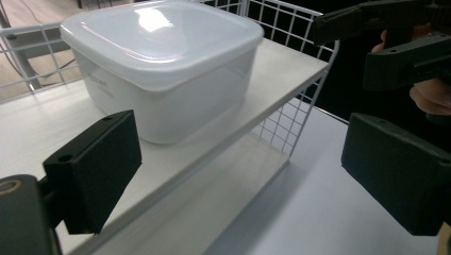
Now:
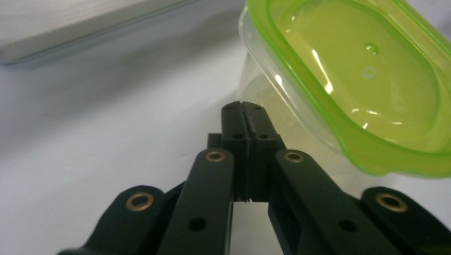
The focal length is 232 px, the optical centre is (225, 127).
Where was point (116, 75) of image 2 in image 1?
out of view
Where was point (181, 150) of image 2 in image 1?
out of view
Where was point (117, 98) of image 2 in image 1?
out of view
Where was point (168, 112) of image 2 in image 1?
out of view
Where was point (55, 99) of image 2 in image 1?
out of view
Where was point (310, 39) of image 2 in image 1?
out of view
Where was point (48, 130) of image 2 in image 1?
out of view
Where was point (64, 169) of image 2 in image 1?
out of view
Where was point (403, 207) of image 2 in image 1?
on the gripper
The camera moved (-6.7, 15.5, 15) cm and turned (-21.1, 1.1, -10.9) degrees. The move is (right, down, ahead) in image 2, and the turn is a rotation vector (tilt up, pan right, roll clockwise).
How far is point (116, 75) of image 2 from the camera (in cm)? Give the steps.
Match in image 1: out of view, so can't triangulate
Depth by eye ≈ 12.9 cm
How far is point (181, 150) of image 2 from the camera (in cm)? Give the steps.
Match in image 1: out of view, so can't triangulate
Depth by eye ≈ 12.0 cm
